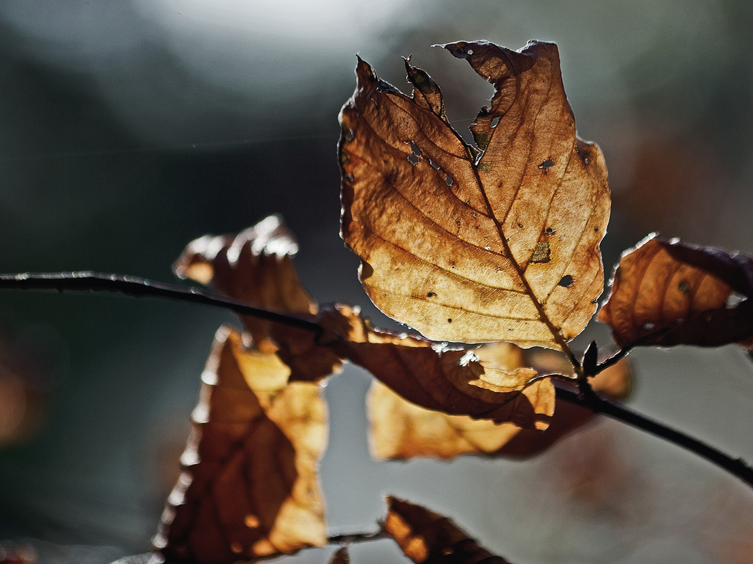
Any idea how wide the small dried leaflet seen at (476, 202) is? 4.7 centimeters
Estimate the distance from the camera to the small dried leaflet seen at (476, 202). 13.9 centimeters
